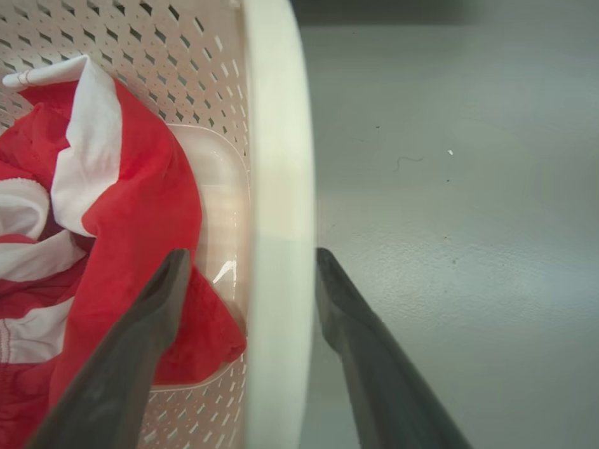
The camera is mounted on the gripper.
<question>So how far away from us is the surface at [581, 413] in this picture? Tell me briefly.</question>
<answer>Looks like 19 cm.</answer>
<question>Please tell me the depth of the surface at [25, 305] as seen from the camera. Tell me briefly.</question>
<answer>14 cm or so.</answer>
<question>From where this photo was taken, how far away is the surface at [126, 341]? Tell me briefly.</question>
<answer>7 cm from the camera.</answer>
